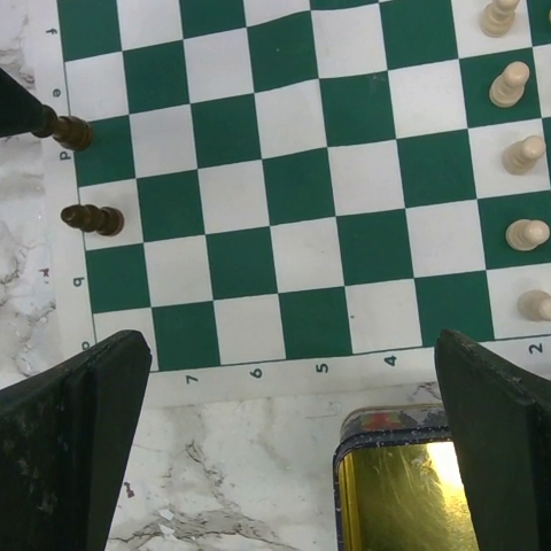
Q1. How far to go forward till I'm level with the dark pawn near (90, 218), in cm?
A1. 10.7cm

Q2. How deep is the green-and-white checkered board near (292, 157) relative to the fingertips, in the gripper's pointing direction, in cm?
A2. 14.4cm

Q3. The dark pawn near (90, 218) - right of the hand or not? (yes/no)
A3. no

